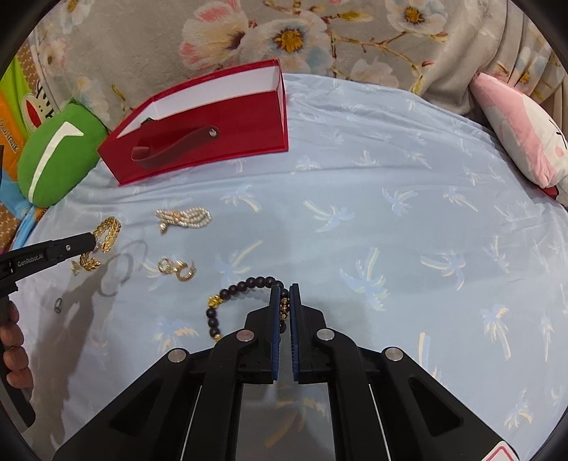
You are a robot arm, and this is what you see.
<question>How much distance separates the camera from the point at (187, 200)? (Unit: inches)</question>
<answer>9.7 inches</answer>
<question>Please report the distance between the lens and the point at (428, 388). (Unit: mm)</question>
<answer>46 millimetres</answer>
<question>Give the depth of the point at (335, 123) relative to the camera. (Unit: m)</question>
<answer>0.352 metres</answer>
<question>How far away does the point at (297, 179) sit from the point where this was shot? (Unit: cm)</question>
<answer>24.9 centimetres</answer>
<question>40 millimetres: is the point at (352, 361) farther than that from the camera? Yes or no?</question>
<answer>yes</answer>
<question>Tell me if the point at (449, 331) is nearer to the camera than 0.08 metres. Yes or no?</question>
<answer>no</answer>
